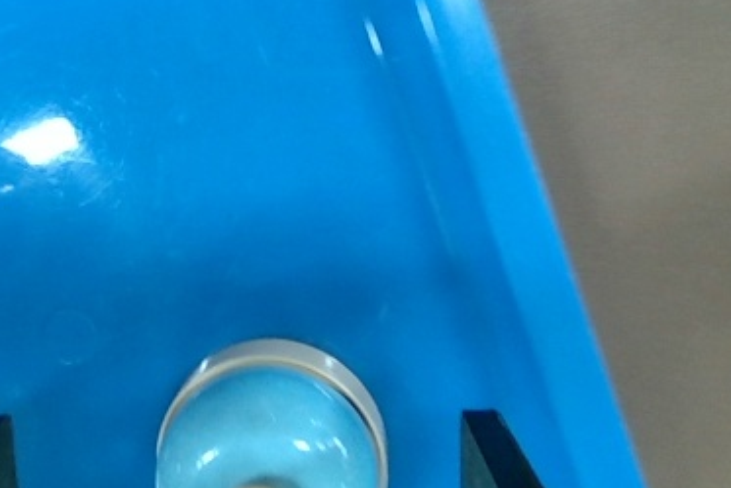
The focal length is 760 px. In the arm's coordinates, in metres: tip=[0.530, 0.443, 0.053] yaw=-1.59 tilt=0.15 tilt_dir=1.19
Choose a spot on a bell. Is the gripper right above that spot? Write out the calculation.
Bell: pixel (271, 467)
Going straight down, the gripper lands at: (255, 387)
Offset right in the picture: about 0.005 m
Offset up in the picture: about -0.015 m
Picture right, in the arm's axes = (cos(yaw), sin(yaw)) = (cos(-1.59), sin(-1.59)) = (-0.019, -1.000)
Picture up, in the arm's axes = (-sin(yaw), cos(yaw)) = (1.000, -0.019)
Move = offset right * picture right + offset up * picture up = 0.005 * (-0.019, -1.000) + (-0.015) * (1.000, -0.019) = (-0.015, -0.005) m
Target = tip + move = (0.530, 0.443) + (-0.015, -0.005) = (0.515, 0.438) m
Distance to move = sqrt((-0.015)^2 + (-0.005)^2) = 0.016 m
Lined up (within 0.02 m)? 0.016 < 0.02, so yes
